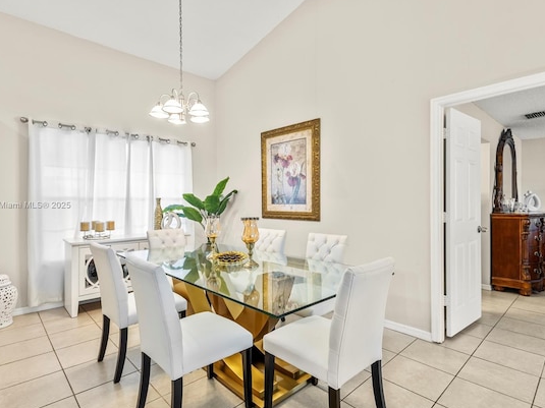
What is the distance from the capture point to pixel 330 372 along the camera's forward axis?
1.49m

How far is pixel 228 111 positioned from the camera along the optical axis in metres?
4.99

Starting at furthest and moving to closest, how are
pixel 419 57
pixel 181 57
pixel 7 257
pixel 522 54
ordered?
pixel 181 57 > pixel 7 257 > pixel 419 57 > pixel 522 54

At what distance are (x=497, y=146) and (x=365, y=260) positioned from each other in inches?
126

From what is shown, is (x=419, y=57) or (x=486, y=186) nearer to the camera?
(x=419, y=57)

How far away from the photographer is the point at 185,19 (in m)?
3.67

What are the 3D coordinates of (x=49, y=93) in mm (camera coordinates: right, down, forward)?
(-2648, -1318, 3579)

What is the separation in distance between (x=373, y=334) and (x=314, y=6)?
11.9 ft

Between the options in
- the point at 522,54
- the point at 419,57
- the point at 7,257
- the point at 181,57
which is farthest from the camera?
the point at 181,57

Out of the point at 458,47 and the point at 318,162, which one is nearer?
the point at 458,47

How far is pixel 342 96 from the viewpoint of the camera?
3.39 m

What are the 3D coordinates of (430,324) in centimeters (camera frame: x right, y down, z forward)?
(143, 109, 280)

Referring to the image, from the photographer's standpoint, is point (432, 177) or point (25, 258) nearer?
point (432, 177)

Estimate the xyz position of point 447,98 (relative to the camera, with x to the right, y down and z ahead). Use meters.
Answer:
(1.49, -0.90, 2.63)

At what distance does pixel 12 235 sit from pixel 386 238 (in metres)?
4.08

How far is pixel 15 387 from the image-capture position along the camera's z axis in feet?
6.81

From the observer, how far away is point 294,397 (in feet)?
6.52

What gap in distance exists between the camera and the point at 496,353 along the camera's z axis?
2548 millimetres

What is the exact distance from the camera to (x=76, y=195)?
12.2 ft

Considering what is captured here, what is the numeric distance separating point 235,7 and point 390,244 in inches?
126

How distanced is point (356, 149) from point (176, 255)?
7.05 ft

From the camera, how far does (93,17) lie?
11.4ft

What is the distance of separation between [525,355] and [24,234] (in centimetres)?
506
